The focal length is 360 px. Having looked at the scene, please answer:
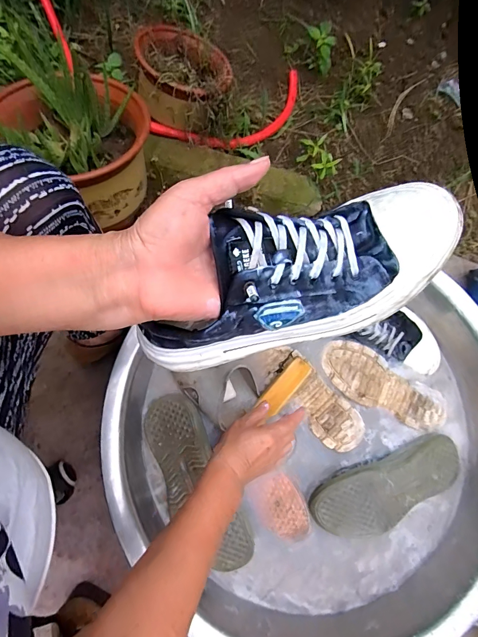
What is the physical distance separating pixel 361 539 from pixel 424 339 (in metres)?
0.35

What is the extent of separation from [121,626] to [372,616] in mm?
437

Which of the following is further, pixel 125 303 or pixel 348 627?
pixel 348 627

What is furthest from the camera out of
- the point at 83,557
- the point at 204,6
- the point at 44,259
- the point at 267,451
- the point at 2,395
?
the point at 204,6

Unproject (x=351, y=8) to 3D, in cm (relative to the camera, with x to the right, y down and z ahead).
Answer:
(34.0, -94.1, 109.6)

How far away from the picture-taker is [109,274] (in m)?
0.23

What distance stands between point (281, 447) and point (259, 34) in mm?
1181

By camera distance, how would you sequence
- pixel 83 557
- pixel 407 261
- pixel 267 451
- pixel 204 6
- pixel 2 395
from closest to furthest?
pixel 407 261 < pixel 2 395 < pixel 267 451 < pixel 83 557 < pixel 204 6

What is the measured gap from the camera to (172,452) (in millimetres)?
560

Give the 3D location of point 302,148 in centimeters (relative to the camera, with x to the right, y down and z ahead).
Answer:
(16.8, -45.0, 95.7)

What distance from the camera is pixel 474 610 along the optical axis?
0.51 m

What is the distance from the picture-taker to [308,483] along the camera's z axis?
0.60m

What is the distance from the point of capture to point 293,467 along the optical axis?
0.60 metres

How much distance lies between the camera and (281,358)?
63.5 cm

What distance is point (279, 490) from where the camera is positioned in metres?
0.59

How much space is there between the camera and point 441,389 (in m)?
0.67

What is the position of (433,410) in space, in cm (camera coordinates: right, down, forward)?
(34.3, 16.3, 63.9)

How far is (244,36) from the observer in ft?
3.54

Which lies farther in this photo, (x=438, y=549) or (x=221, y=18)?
(x=221, y=18)

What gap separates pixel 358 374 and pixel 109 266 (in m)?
0.52

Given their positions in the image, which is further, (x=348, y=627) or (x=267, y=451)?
(x=348, y=627)

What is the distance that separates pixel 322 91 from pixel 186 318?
1.00 m

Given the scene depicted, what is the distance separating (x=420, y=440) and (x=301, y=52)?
1.05 meters
